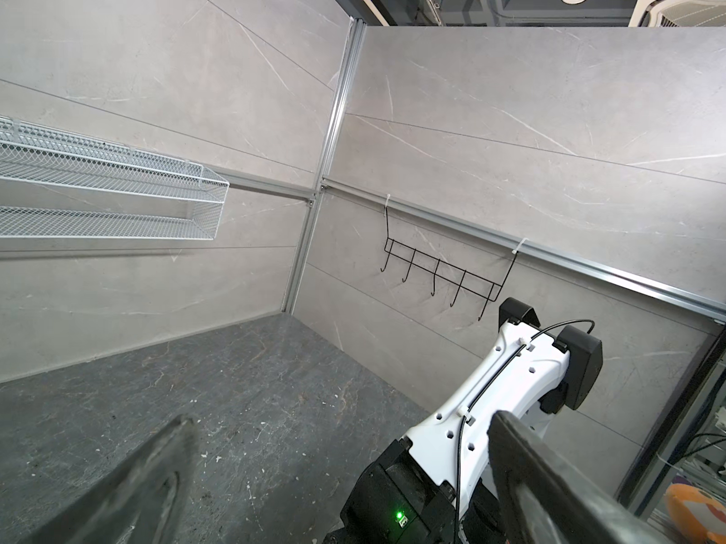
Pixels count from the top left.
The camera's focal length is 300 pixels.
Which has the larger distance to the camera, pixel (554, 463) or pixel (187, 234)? pixel (187, 234)
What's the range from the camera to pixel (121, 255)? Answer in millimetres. 625
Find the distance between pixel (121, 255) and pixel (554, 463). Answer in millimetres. 794
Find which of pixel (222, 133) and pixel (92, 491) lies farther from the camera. pixel (222, 133)
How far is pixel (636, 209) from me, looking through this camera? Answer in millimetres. 667
